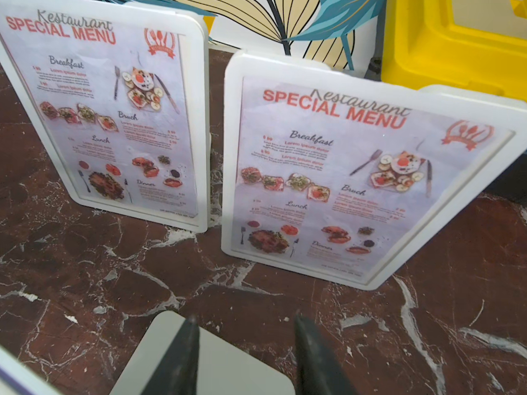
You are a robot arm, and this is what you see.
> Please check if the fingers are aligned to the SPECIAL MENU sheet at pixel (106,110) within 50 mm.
no
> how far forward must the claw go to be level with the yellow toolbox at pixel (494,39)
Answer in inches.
about 7.4 in
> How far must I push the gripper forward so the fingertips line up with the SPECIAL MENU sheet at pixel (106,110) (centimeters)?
about 16.9 cm
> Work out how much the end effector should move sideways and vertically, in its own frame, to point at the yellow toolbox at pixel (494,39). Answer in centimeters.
right 20.0 cm, then up 7.4 cm
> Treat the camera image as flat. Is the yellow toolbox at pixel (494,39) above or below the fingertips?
above
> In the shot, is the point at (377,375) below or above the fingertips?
below
